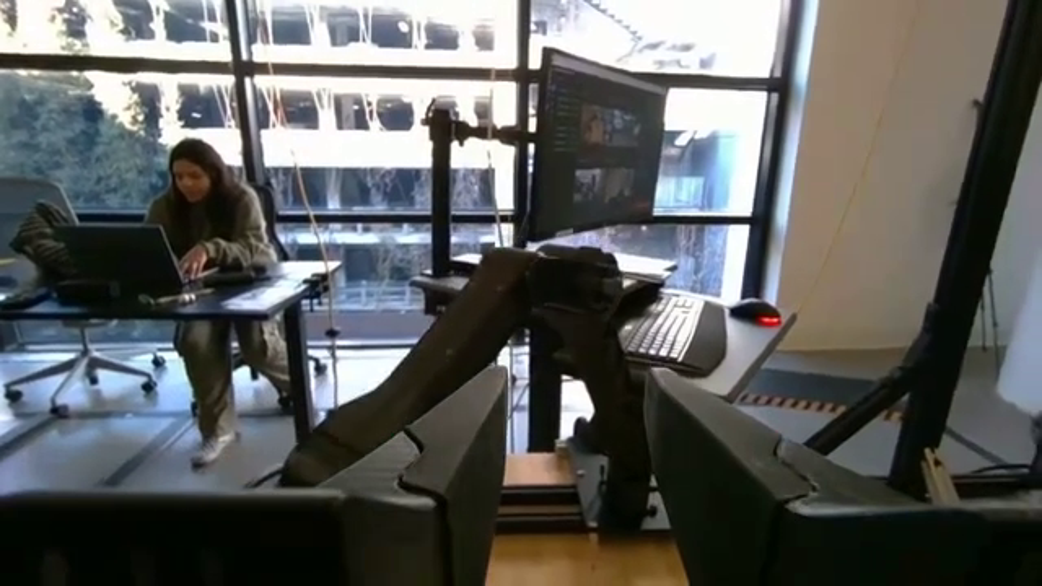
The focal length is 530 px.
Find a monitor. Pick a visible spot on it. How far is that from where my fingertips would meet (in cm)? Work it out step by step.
Where the fingertips would meet: at (574, 390), depth ≈ 11.0 cm
Monitor: at (603, 106), depth ≈ 115.9 cm
Ahead = object depth - fingertip depth = 115.9 - 11.0 = 104.9 cm
Right of the fingertips ≈ 16.0 cm
Down from the fingertips ≈ -44.2 cm
Total distance = √(ahead² + right² + down²) = √(104.9² + 16.0² + (-44.2)²) = 115.0 cm
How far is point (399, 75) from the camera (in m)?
3.12
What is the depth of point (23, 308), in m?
1.67
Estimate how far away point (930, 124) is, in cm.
286.8
